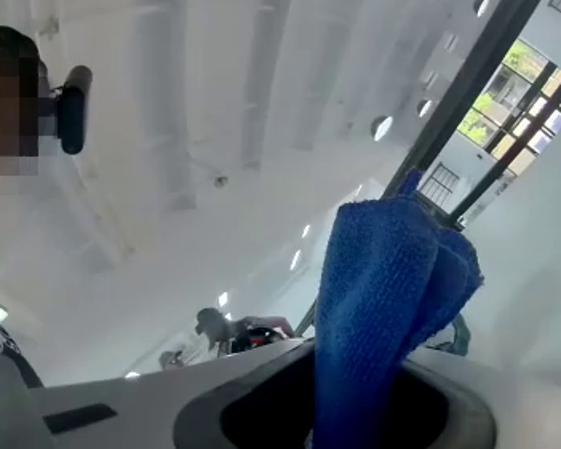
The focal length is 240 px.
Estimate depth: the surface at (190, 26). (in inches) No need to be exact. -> 90 inches
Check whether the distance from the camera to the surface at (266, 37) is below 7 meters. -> yep
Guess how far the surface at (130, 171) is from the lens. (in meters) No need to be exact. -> 3.00 meters
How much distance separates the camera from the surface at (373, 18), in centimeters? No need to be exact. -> 370 centimeters
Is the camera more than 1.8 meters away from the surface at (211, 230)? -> yep
